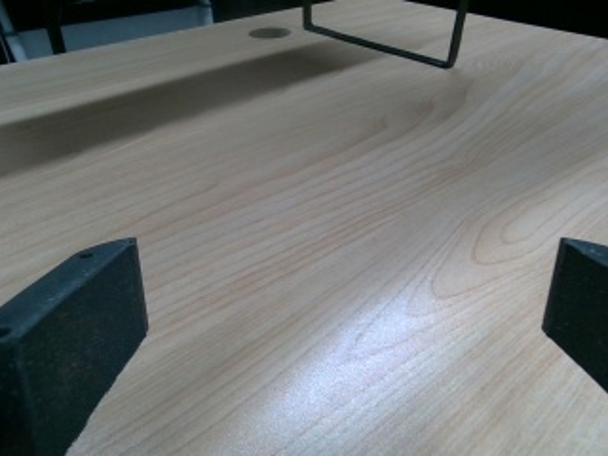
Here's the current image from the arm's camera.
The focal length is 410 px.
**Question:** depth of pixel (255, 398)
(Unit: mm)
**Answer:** about 104 mm

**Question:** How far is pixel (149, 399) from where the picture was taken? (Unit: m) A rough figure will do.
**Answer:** about 0.10 m

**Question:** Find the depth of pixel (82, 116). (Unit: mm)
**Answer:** about 243 mm

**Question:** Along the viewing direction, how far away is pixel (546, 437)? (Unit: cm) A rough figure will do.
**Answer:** about 10 cm

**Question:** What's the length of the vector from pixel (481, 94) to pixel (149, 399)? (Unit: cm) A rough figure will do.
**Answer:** about 26 cm

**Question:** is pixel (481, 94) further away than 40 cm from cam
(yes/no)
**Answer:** no

